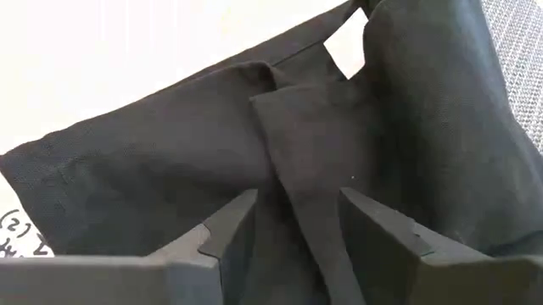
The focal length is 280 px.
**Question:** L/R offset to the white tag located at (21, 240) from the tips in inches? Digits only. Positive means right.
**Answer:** -3.9

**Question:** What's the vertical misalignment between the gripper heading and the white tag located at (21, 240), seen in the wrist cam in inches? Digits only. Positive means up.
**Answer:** -0.2

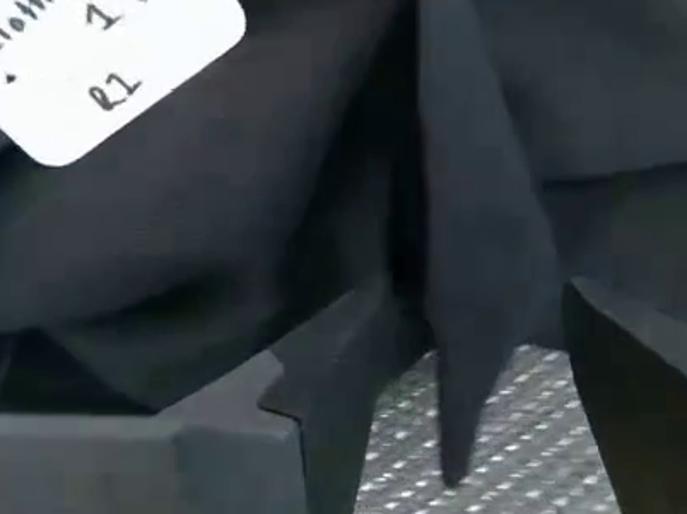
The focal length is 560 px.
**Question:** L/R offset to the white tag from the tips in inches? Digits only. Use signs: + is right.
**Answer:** -3.0

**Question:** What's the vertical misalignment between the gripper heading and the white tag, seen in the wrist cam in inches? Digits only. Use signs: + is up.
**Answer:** 2.1

